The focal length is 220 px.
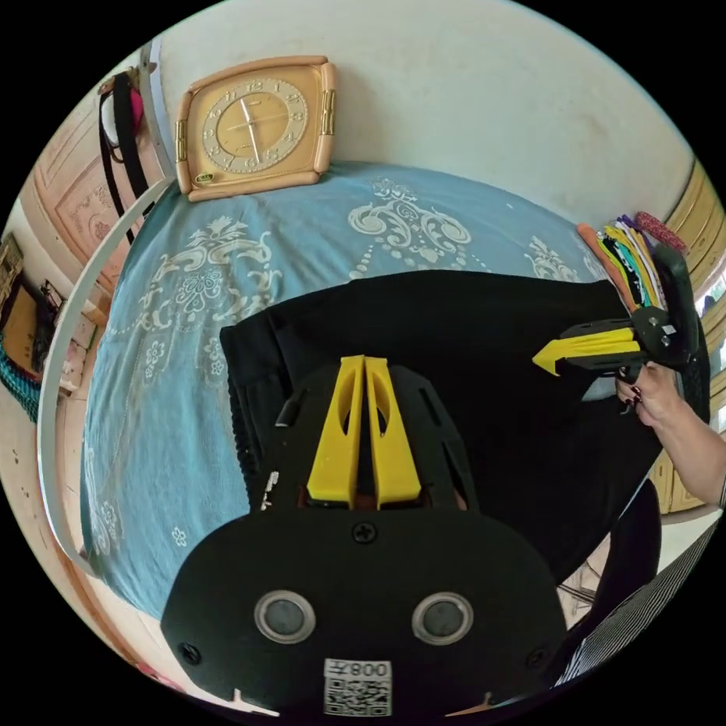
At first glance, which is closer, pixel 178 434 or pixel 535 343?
pixel 178 434

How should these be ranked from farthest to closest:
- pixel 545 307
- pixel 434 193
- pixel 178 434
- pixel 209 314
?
pixel 434 193 > pixel 545 307 > pixel 209 314 > pixel 178 434

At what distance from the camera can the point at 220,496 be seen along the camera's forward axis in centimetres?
15.1

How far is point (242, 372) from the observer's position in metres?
0.18

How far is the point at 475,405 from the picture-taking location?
0.20 metres

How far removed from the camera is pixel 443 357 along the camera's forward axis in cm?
21.2

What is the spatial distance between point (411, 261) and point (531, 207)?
591 mm

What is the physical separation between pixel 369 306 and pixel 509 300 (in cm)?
20.7

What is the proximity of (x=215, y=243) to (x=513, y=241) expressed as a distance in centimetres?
54.5

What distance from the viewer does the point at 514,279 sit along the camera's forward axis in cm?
29.2

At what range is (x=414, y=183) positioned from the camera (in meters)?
0.39

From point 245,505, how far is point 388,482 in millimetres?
166

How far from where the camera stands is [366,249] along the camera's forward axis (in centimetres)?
28.6

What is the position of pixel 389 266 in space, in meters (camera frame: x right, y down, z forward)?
(0.036, -0.128, 0.276)

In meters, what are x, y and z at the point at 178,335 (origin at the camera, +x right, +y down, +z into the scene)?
(-0.222, -0.034, 0.209)

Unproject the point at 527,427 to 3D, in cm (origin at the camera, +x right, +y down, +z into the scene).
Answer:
(18.0, 6.9, 19.4)

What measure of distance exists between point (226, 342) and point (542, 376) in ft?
1.19

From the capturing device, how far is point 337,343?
203 mm

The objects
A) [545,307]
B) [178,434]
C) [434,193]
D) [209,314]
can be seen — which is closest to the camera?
[178,434]

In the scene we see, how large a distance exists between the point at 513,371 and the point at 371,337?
0.17 m

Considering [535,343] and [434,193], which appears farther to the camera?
[434,193]

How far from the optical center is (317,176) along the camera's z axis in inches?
13.36

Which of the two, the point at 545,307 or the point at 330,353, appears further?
the point at 545,307
